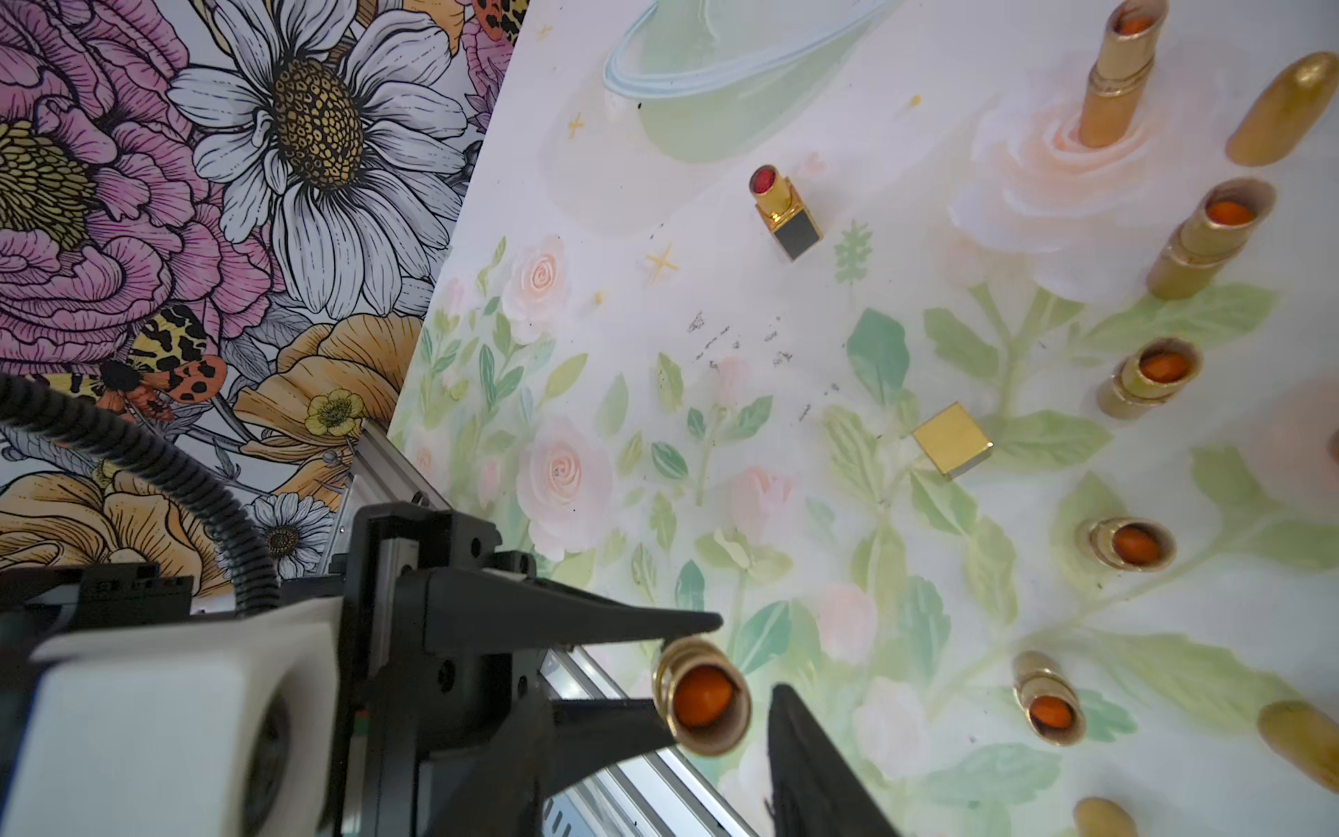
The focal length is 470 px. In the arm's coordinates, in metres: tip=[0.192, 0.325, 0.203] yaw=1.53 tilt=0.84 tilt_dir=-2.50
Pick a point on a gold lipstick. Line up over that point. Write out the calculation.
Gold lipstick: at (1123, 68)
Where the gripper would land: (870, 588)
Offset right in the image ≈ 0.112 m
Offset up in the image ≈ 0.198 m
Image right, in the arm's axes = (cos(yaw), sin(yaw)) = (cos(1.53), sin(1.53)) = (0.041, 0.999)
Image up, in the arm's axes = (-sin(yaw), cos(yaw)) = (-0.999, 0.041)
Move = offset right × image right + offset up × image up = 0.112 × (0.041, 0.999) + 0.198 × (-0.999, 0.041) = (-0.193, 0.120) m
Goal = tip + move = (0.192, 0.325) + (-0.193, 0.120) = (-0.001, 0.445) m
Distance to move = √((-0.193)² + 0.120²) = 0.227 m
Lined up before moving (within 0.02 m)? 0.227 ≥ 0.02, so no
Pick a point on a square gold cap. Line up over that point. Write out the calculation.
Square gold cap: at (950, 437)
Where the gripper would land: (870, 588)
Offset right in the image ≈ 0.044 m
Offset up in the image ≈ 0.068 m
Image right, in the arm's axes = (cos(yaw), sin(yaw)) = (cos(1.53), sin(1.53)) = (0.041, 0.999)
Image up, in the arm's axes = (-sin(yaw), cos(yaw)) = (-0.999, 0.041)
Move = offset right × image right + offset up × image up = 0.044 × (0.041, 0.999) + 0.068 × (-0.999, 0.041) = (-0.066, 0.047) m
Goal = tip + move = (0.192, 0.325) + (-0.066, 0.047) = (0.126, 0.372) m
Distance to move = √((-0.066)² + 0.047²) = 0.081 m
Lined up before moving (within 0.02 m)? 0.081 ≥ 0.02, so no
